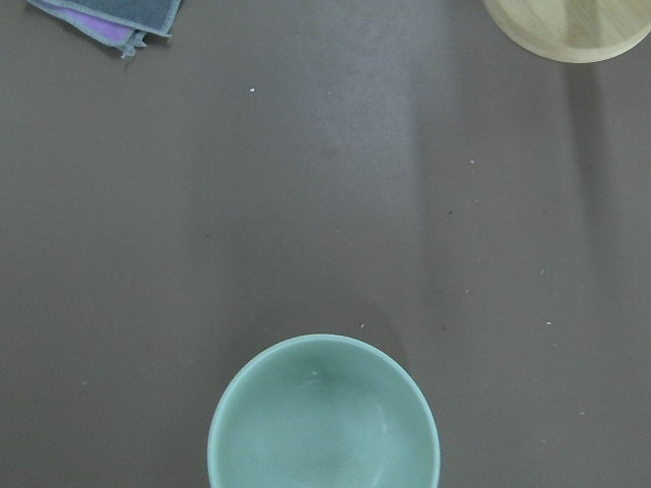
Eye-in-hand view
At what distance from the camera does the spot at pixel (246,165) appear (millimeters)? The spot at pixel (246,165) sits about 367 mm away.
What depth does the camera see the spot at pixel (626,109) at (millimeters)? The depth is 365 mm.
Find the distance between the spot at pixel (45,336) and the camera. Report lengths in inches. Looks like 13.7 in.
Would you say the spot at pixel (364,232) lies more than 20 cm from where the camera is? Yep
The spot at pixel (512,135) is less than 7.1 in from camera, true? Nope
